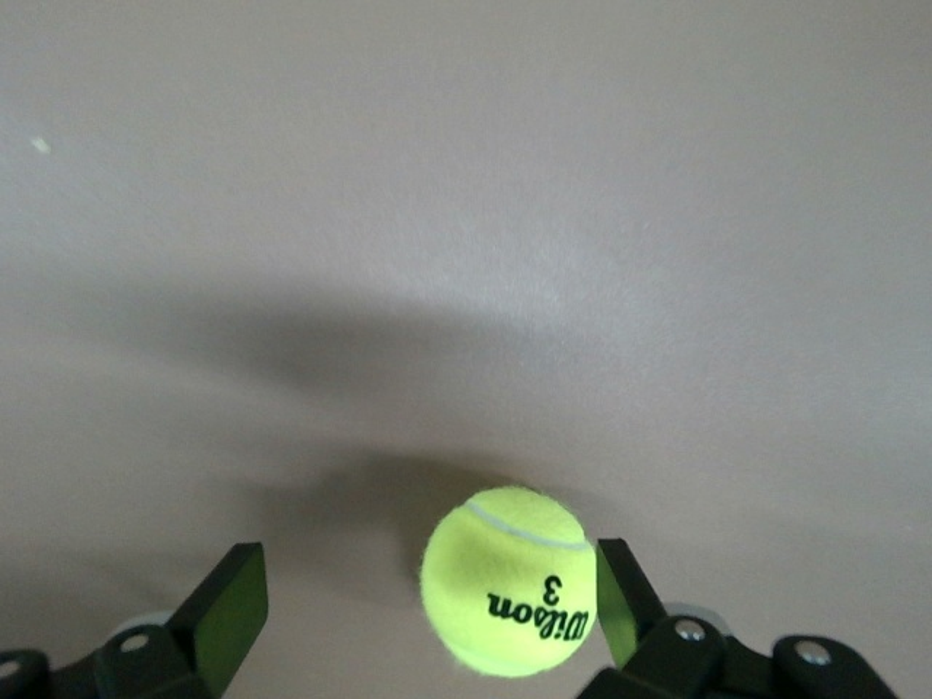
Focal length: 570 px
<question>So if I just push forward from here, do I pass within 0.01 meters of the yellow-green tennis ball?</question>
<answer>no</answer>
<question>Report the distance the yellow-green tennis ball lies ahead of the fingertips along the gripper's heading. Measure in m. Roughly is fine. Use a full sentence.</question>
<answer>Projected onto the approach axis, the distance from the fingertips to the yellow-green tennis ball comes to 0.03 meters.</answer>
